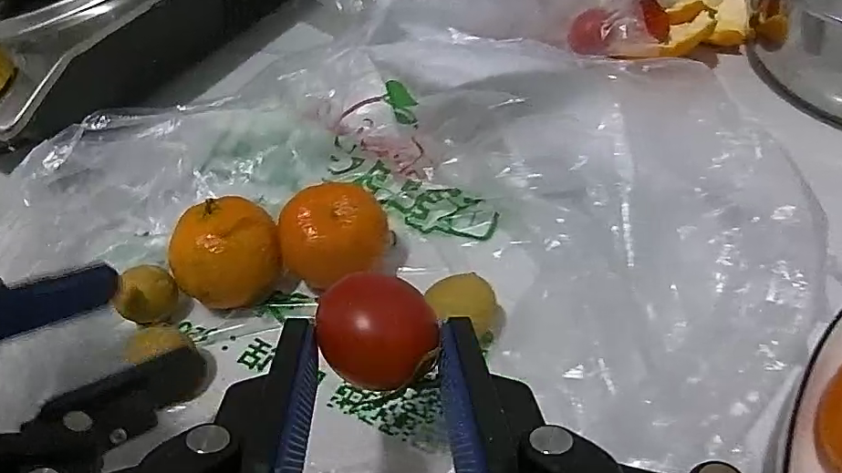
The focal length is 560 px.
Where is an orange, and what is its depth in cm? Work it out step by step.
Pixel: (224, 258)
Edges: (216, 198), (230, 308)
Span in pixels = √((230 − 216)² + (308 − 198)²) = 111 px
Physical span ≈ 4.2 cm
Depth = focal length × physical span / span in pixels = 560 × 4.2 / 111 = 21.2 cm
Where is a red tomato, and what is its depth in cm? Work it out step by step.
Pixel: (376, 323)
Edges: (326, 292), (420, 365)
Span in pixels = √((420 − 326)² + (365 − 292)²) = 119 px
Physical span ≈ 2.5 cm
Depth = focal length × physical span / span in pixels = 560 × 2.5 / 119 = 11.8 cm
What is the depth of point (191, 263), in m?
0.196
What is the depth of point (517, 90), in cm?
22.9
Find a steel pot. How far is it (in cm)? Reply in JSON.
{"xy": [817, 40], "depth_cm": 21.9}
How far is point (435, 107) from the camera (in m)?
0.233
